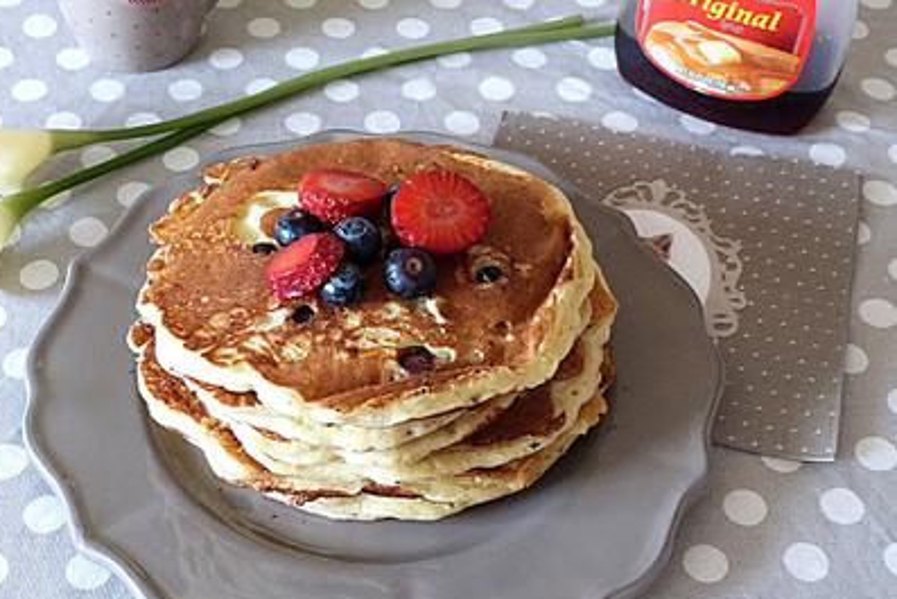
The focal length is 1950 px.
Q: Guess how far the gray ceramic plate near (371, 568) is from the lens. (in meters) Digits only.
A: 0.676
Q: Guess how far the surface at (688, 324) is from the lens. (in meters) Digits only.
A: 0.751
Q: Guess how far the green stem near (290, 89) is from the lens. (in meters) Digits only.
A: 0.875
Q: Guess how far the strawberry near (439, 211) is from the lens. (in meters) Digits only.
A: 0.694
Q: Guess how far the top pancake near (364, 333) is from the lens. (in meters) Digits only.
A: 0.682
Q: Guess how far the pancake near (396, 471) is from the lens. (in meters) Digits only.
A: 0.675
